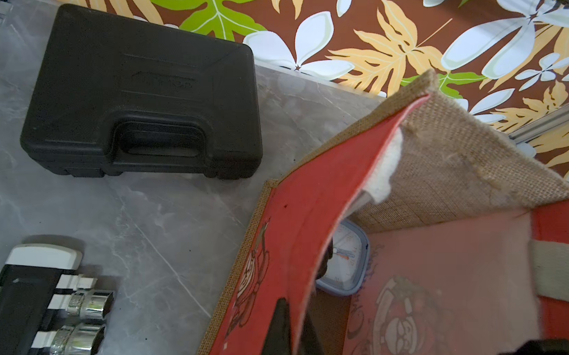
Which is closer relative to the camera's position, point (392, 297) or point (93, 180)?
point (392, 297)

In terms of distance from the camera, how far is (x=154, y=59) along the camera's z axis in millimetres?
291

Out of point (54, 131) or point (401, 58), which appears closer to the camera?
point (54, 131)

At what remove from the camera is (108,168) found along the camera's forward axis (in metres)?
0.26

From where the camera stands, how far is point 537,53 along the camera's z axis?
0.46 m

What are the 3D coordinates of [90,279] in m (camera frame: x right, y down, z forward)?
(-0.191, 0.095, 0.232)

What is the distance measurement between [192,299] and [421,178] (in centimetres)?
27.0

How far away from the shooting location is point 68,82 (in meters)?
0.25

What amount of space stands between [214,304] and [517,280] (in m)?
0.28

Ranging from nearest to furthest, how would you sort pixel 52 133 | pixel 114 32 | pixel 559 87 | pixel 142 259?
pixel 52 133, pixel 142 259, pixel 114 32, pixel 559 87

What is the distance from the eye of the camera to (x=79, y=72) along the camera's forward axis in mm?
255

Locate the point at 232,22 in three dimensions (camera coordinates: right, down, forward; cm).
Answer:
(-9.0, -25.1, 40.8)

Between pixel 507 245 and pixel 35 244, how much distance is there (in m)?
0.42

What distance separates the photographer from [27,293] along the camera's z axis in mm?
213

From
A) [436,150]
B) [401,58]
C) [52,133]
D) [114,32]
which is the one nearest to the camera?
[436,150]

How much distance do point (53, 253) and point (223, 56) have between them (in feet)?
0.94

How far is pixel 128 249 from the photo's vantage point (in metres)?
0.27

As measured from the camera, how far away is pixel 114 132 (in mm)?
250

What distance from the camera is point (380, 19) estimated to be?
0.40 metres

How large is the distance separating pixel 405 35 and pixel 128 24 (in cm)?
44.6

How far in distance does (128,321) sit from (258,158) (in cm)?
21.4

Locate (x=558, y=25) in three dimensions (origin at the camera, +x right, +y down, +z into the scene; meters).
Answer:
(0.499, -0.259, 0.414)
